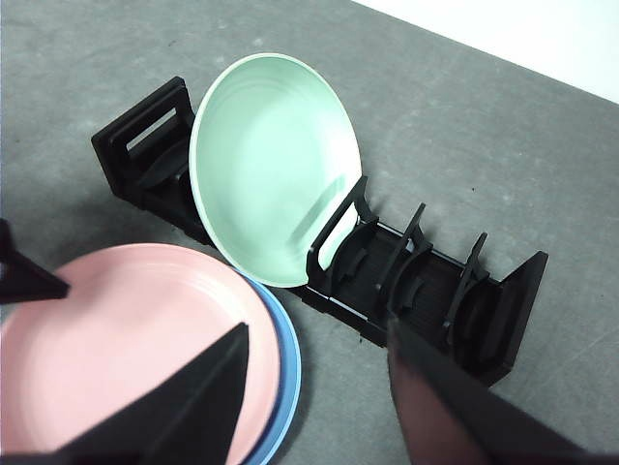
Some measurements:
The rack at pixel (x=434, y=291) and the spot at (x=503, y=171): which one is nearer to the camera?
the rack at pixel (x=434, y=291)
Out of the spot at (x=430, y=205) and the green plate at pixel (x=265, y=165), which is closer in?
the green plate at pixel (x=265, y=165)
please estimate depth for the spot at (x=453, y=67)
about 25.9 inches
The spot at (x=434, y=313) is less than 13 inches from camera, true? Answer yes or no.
no
